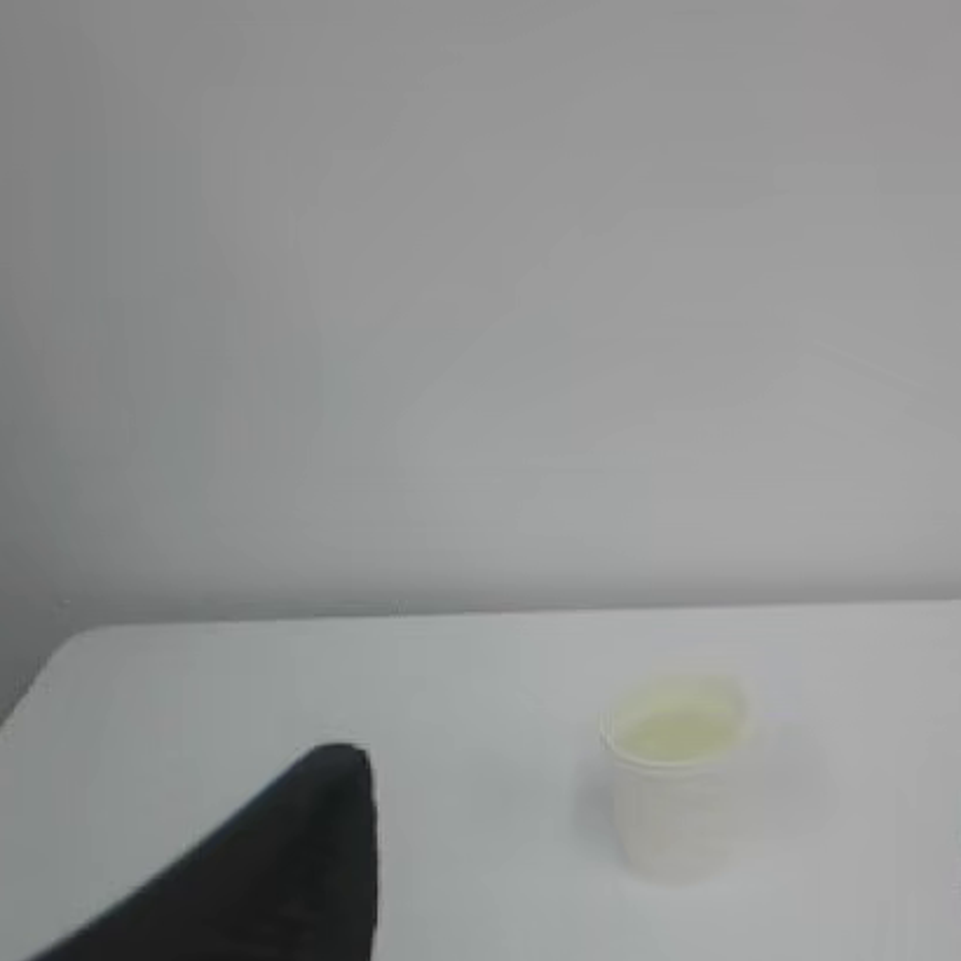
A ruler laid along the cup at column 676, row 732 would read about four inches.
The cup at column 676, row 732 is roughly two inches across.
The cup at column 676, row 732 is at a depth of twenty-two inches.
